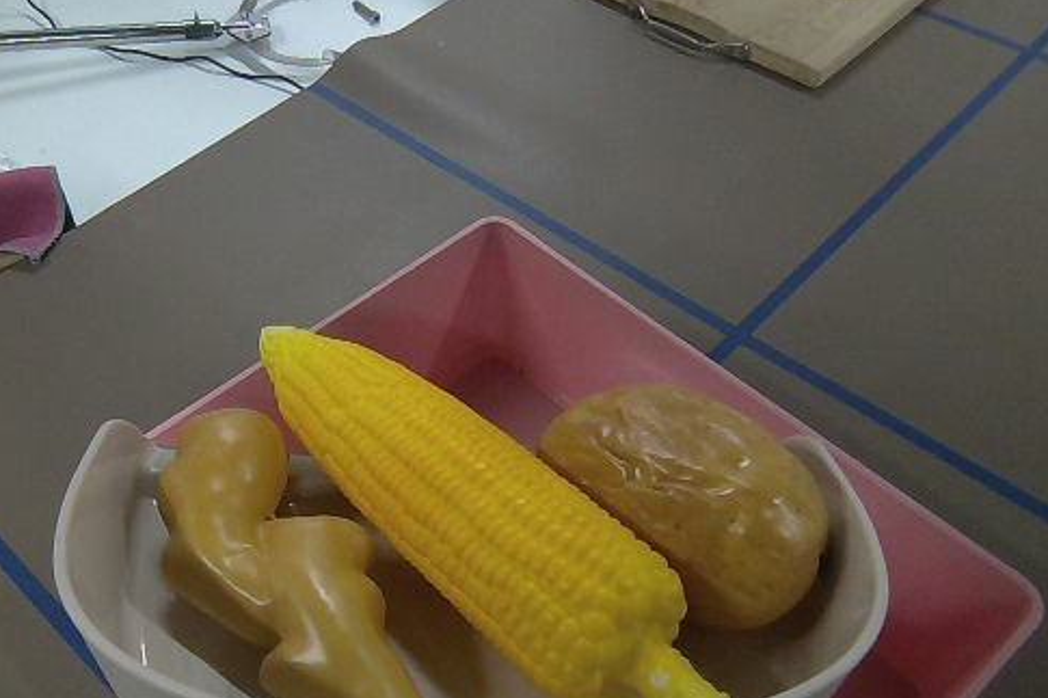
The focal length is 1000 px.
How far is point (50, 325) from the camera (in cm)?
65.0
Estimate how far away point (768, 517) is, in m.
0.24
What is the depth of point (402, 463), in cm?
25.6
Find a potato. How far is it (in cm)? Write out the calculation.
Position in the image: (677, 463)
Edge pixels: (611, 392), (798, 601)
Size in pixels = √((798 - 611)² + (601 - 392)²) = 280 px
Actual size ≈ 7.0 cm
Distance from the camera = focal length · actual size / size in pixels = 1000 · 7.0 / 280 = 25.0 cm
